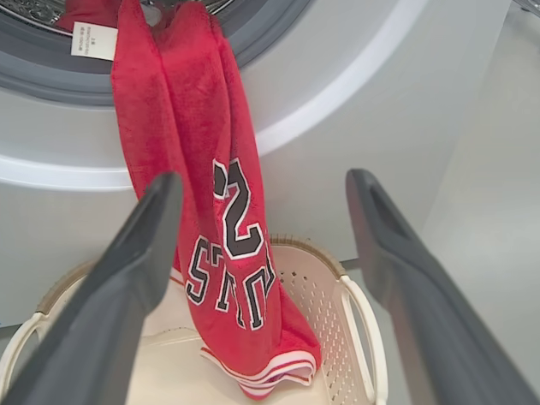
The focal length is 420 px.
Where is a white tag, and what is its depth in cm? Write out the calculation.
Pixel: (93, 41)
Edge pixels: (72, 38), (115, 44)
Apparent size = √((115 − 72)² + (44 − 38)²) = 43 px
Real size ≈ 3.1 cm
Distance from the camera = focal length × real size / apparent size = 420 × 3.1 / 43 = 30.3 cm
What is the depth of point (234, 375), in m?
0.379
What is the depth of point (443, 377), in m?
0.057
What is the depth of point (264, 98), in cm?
34.3
